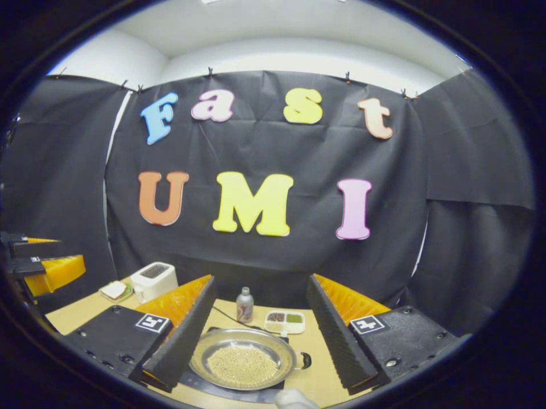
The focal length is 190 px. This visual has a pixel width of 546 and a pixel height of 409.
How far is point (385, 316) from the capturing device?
6.5 centimetres

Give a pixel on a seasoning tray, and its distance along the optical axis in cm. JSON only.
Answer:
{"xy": [284, 321], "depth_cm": 58.2}

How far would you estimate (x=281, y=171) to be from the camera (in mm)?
797

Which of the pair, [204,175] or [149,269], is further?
[204,175]

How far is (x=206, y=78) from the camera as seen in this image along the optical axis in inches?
34.29

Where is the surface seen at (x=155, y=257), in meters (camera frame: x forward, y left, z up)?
(0.807, 0.633, -0.324)

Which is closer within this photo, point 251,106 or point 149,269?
point 149,269

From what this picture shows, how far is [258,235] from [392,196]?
2.199ft

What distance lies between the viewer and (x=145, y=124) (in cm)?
84.6

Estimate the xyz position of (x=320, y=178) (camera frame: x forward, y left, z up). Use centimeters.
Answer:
(78.3, -21.0, 13.2)

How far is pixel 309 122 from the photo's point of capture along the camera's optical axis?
81.9 cm

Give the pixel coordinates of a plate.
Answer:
(118, 299)

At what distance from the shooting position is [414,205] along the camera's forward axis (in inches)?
28.54

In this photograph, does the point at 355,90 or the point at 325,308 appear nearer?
the point at 325,308

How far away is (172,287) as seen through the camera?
67.6 cm

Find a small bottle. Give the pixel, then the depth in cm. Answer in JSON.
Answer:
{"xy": [244, 305], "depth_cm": 55.6}

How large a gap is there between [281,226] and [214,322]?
54.5 centimetres

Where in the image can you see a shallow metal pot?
[243,358]

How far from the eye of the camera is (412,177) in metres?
0.73

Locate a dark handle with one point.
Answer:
(306, 360)

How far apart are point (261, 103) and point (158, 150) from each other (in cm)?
63.0

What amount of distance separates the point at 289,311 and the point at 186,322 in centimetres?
74.0

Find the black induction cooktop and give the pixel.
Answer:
(214,391)
